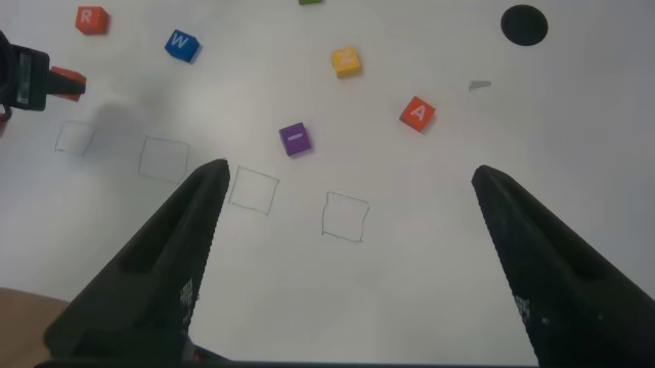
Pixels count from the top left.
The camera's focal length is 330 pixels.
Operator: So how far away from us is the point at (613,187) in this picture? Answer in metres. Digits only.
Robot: 0.385
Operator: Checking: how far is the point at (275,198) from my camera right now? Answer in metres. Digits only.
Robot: 0.389
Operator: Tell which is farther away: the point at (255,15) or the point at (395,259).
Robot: point at (255,15)
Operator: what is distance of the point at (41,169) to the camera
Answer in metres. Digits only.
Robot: 0.402
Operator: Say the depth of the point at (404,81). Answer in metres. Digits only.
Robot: 0.413
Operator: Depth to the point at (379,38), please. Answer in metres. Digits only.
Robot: 0.424
